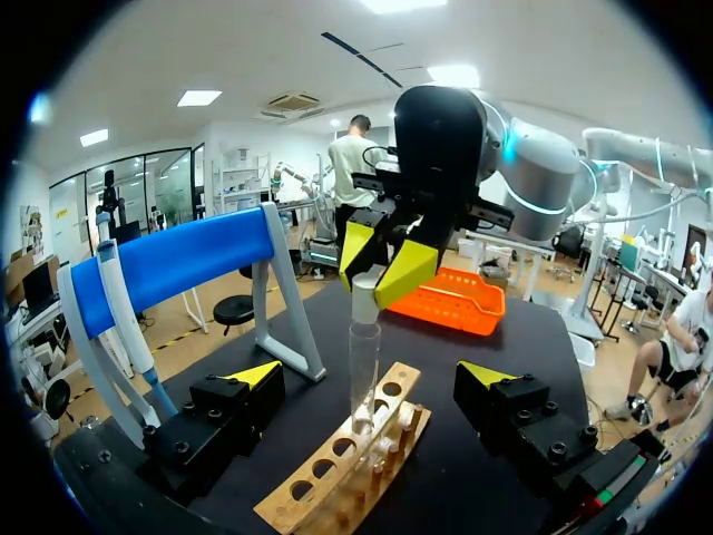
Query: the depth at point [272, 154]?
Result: I'd say 4.433 m.
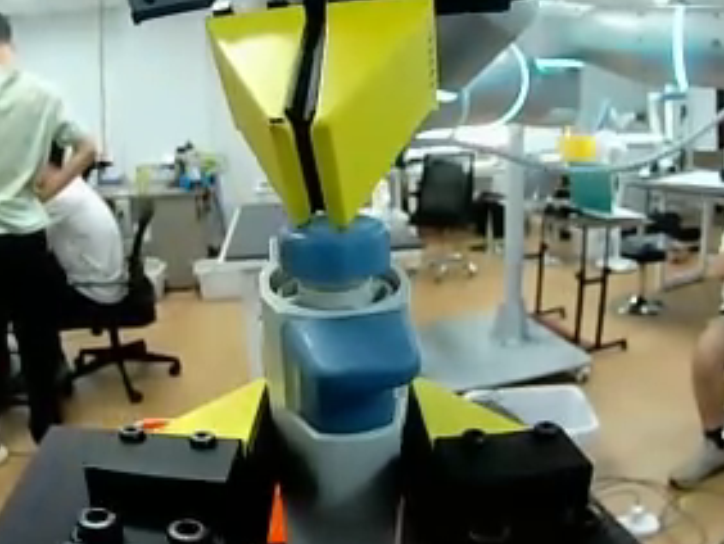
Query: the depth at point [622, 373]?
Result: I'd say 2.446 m.
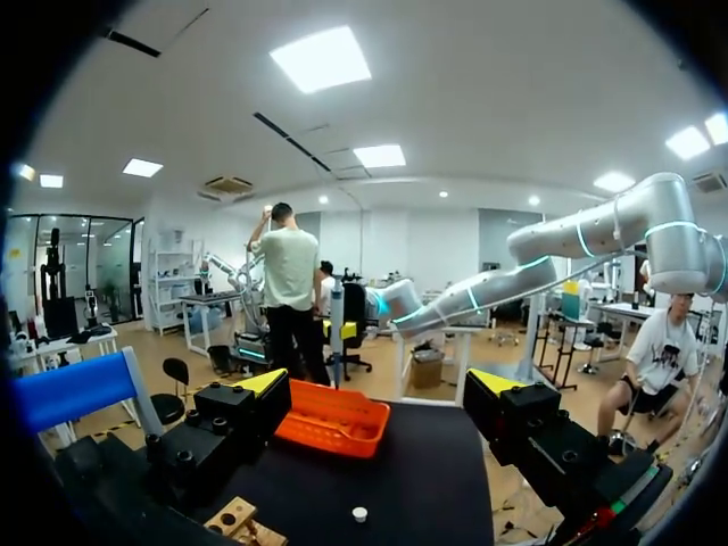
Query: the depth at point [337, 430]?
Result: I'd say 0.397 m.
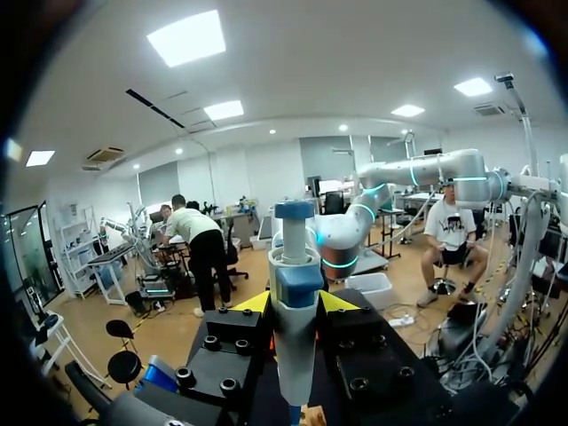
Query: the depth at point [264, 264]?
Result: I'd say 3.026 m.
